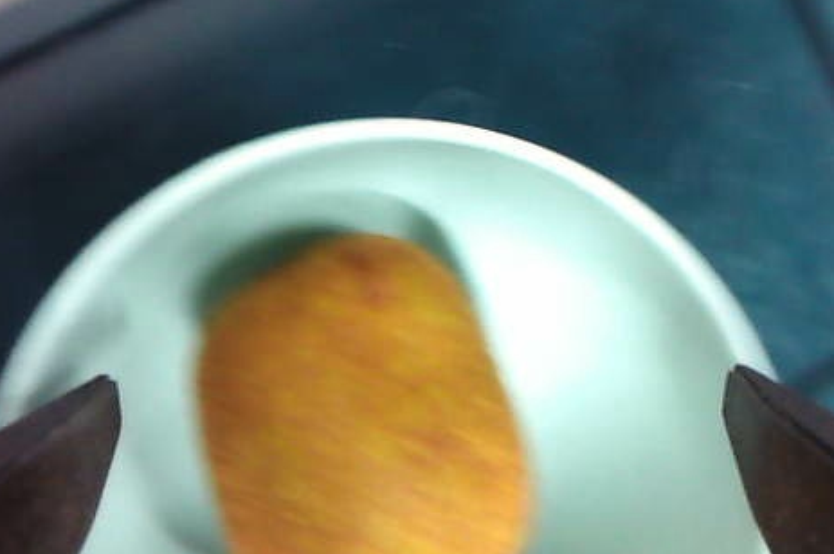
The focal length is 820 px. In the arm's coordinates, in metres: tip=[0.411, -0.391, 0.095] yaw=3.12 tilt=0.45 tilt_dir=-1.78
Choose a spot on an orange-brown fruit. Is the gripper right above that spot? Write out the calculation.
Orange-brown fruit: pixel (359, 430)
Going straight down, the gripper lands at: (423, 379)
Gap right in the image ≈ -0.011 m
Gap up in the image ≈ -0.007 m
Image right, in the arm's axes = (cos(yaw), sin(yaw)) = (cos(3.12), sin(3.12)) = (-1.000, 0.022)
Image up, in the arm's axes = (-sin(yaw), cos(yaw)) = (-0.022, -1.000)
Move = gap right × image right + gap up × image up = -0.011 × (-1.000, 0.022) + (-0.007) × (-0.022, -1.000) = (0.011, 0.007) m
Target = tip + move = (0.411, -0.391) + (0.011, 0.007) = (0.422, -0.384) m
Distance to move = √(0.011² + 0.007²) = 0.013 m
Lined up (within 0.02 m)? 0.013 < 0.02, so yes
